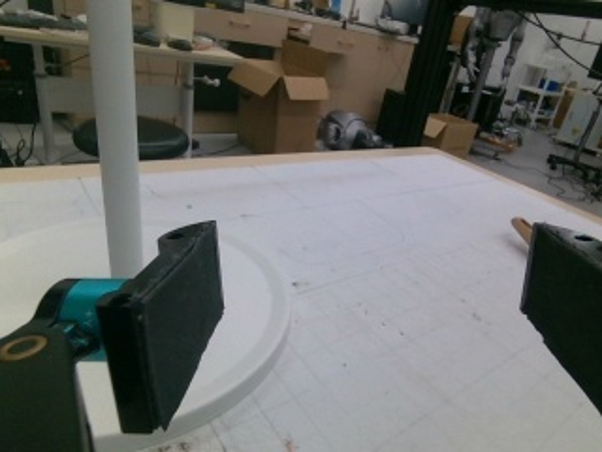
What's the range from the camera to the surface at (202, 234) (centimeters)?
9.2 cm.

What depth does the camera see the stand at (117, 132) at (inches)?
8.5 in.

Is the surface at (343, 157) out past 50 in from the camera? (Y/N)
N.

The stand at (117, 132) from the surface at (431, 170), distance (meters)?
0.542 m.

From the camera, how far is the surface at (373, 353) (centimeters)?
26.4 cm.

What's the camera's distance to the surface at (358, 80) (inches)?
119.9 in.

